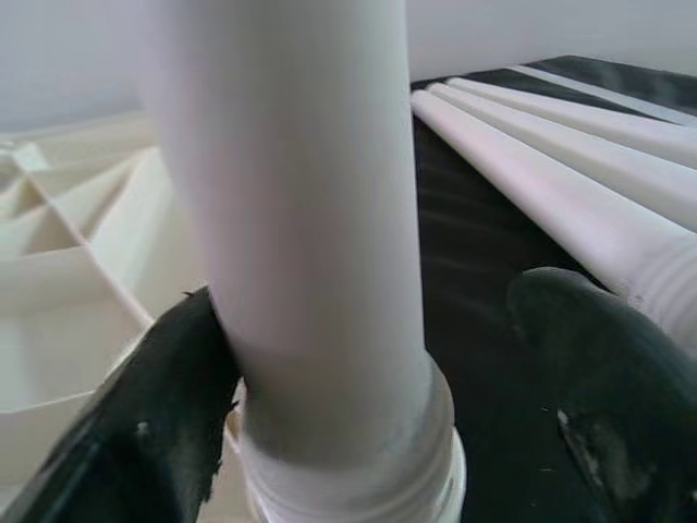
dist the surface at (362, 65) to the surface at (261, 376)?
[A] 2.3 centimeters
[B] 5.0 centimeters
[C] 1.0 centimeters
B
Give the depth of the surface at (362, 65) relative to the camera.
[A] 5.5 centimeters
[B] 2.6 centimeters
A
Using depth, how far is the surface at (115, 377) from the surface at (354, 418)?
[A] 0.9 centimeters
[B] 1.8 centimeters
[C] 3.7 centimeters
C
